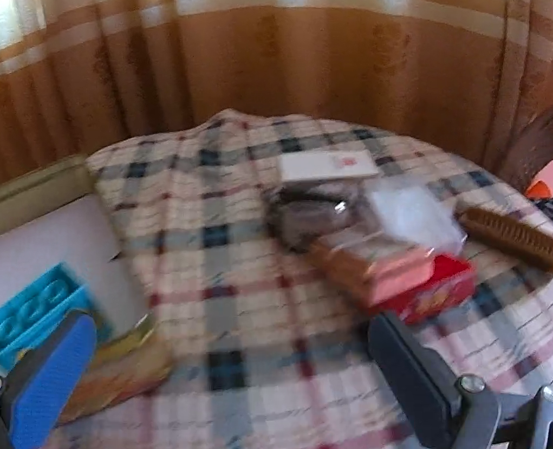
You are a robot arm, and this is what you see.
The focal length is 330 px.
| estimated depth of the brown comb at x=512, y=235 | 8 inches |
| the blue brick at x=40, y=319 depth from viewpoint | 5 inches |
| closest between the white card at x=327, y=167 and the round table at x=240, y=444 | The round table |
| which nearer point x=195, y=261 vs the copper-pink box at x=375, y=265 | The copper-pink box at x=375, y=265 |
